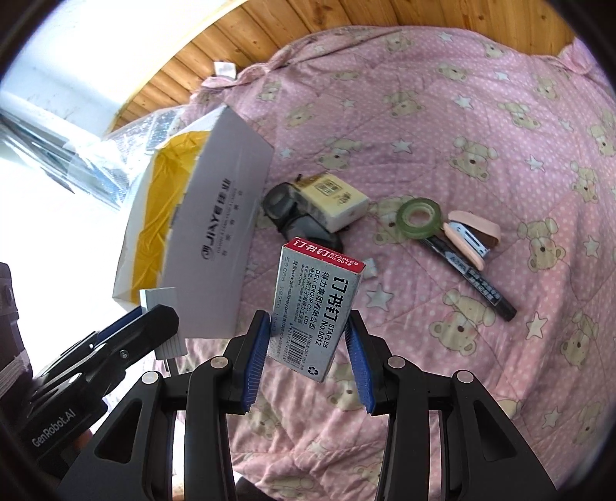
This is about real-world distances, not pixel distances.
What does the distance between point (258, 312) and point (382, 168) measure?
233 mm

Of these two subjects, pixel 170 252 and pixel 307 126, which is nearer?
pixel 170 252

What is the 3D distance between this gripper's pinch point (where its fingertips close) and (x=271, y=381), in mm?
185

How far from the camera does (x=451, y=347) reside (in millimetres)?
181

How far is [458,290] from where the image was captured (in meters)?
0.193

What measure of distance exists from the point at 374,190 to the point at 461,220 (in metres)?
0.108

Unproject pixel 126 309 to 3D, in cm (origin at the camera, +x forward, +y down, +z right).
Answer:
(27.8, 8.3, -27.3)

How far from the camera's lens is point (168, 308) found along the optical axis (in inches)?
4.46

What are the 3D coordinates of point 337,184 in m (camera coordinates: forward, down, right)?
(0.260, -0.081, 0.036)

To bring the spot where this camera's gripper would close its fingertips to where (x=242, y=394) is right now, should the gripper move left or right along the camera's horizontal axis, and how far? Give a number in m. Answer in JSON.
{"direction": "left", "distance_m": 0.022}

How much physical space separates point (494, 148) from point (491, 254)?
0.135 metres

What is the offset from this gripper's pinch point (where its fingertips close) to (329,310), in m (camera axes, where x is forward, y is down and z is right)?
(-0.027, -0.012, 0.009)

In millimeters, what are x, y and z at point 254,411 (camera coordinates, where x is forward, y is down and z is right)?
(260, 207, -68)

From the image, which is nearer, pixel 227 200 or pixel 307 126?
pixel 227 200

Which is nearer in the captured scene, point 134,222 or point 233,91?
point 134,222

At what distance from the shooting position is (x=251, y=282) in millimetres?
318

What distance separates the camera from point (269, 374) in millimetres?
266

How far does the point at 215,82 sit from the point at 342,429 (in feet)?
2.458

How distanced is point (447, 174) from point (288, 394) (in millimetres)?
315

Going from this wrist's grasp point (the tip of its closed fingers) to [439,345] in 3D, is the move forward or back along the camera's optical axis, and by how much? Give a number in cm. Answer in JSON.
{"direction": "forward", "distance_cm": 5.9}

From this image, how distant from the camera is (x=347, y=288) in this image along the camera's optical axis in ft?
0.317

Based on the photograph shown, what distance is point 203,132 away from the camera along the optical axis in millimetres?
325

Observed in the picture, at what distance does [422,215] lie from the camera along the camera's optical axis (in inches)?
8.86

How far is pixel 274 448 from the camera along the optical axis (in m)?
0.232

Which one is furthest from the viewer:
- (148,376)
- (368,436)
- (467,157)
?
(467,157)

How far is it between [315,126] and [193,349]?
417 millimetres

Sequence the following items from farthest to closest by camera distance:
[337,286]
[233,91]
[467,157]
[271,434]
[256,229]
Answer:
[233,91]
[256,229]
[271,434]
[467,157]
[337,286]
